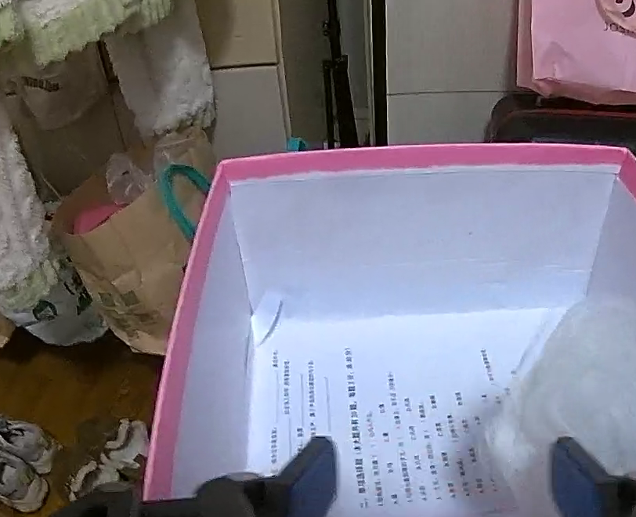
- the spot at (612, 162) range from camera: 26.4 centimetres
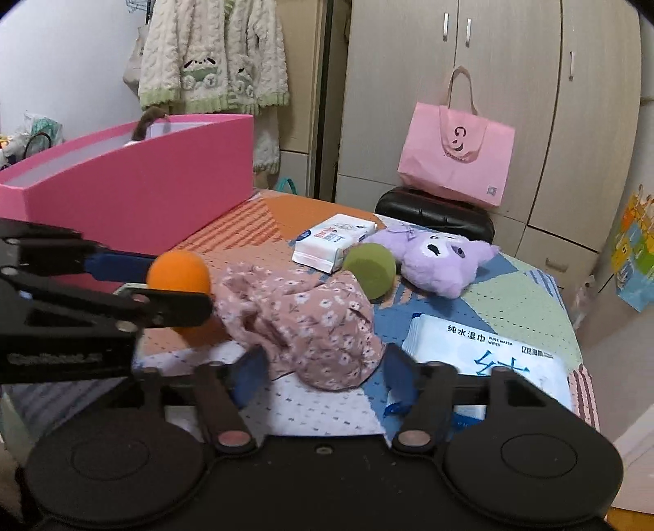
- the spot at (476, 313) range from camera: 22.1 centimetres
